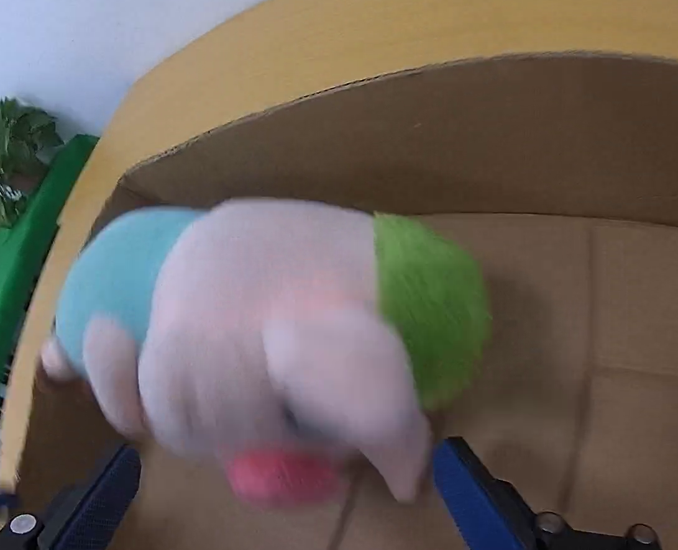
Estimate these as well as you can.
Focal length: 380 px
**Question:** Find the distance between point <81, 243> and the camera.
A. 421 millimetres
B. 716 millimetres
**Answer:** A. 421 millimetres

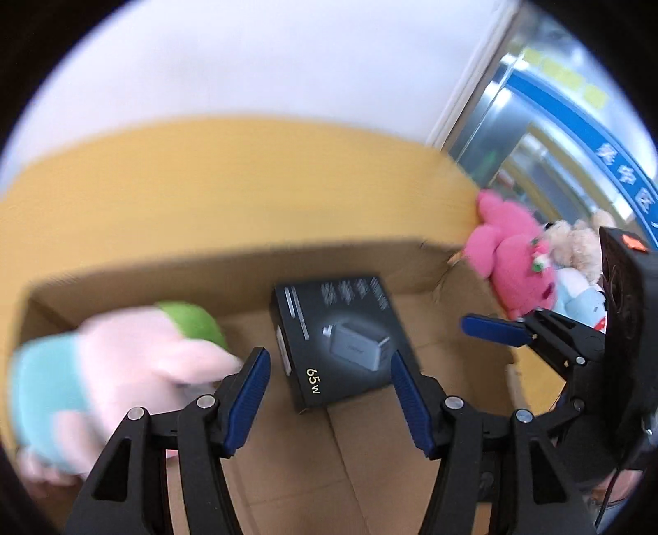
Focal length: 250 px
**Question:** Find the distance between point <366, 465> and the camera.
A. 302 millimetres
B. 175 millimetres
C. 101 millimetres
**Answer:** B. 175 millimetres

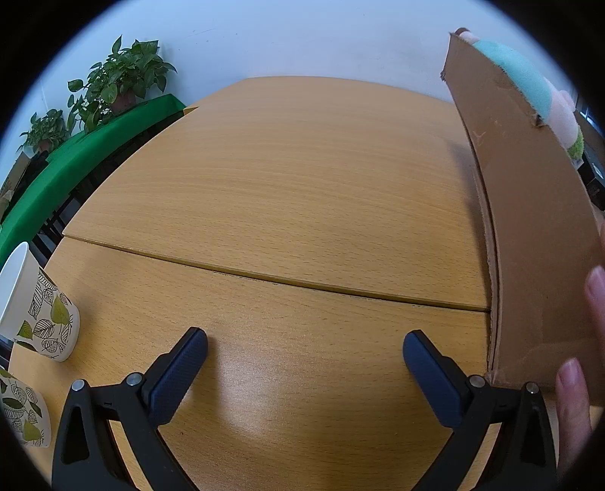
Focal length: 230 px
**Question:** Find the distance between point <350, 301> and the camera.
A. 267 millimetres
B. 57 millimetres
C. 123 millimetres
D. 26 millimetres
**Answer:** C. 123 millimetres

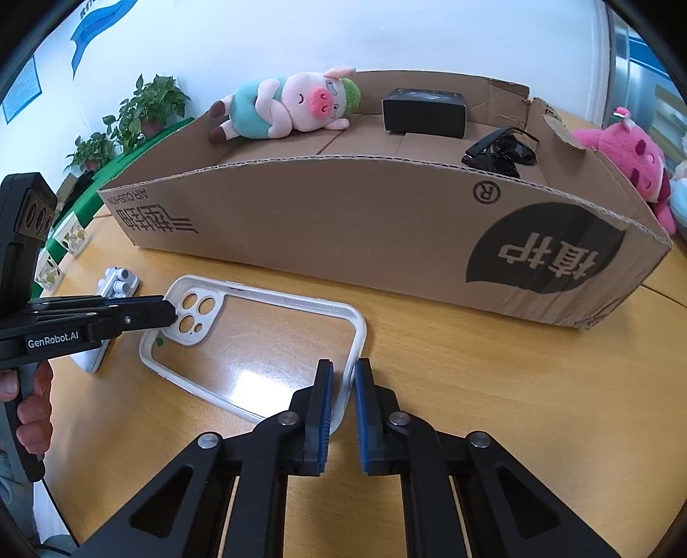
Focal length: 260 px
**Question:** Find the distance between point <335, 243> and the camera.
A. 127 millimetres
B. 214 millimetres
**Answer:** A. 127 millimetres

